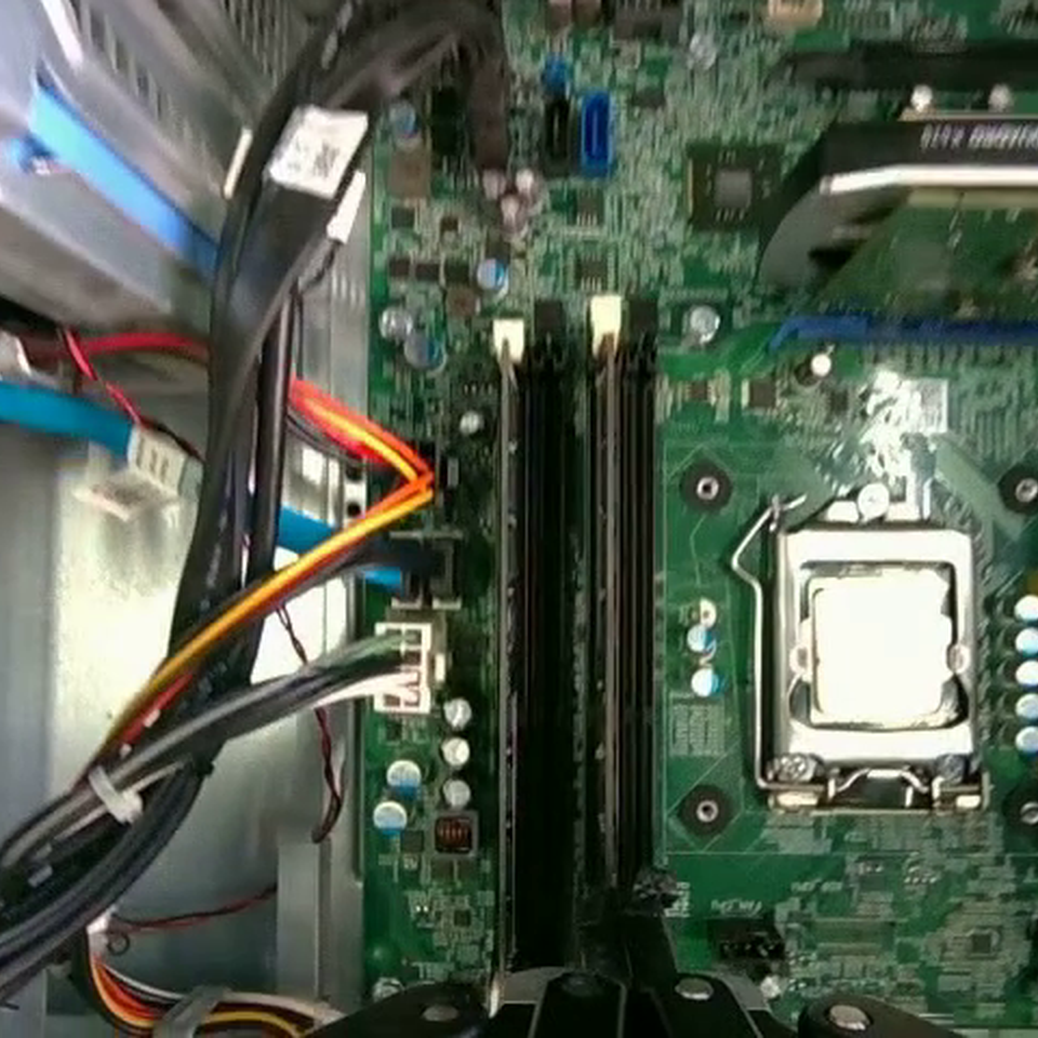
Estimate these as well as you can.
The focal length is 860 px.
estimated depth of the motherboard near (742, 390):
201 mm
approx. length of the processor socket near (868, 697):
66 mm
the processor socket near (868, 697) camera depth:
193 mm
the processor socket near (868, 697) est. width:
46 mm
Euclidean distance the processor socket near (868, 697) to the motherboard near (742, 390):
76 mm
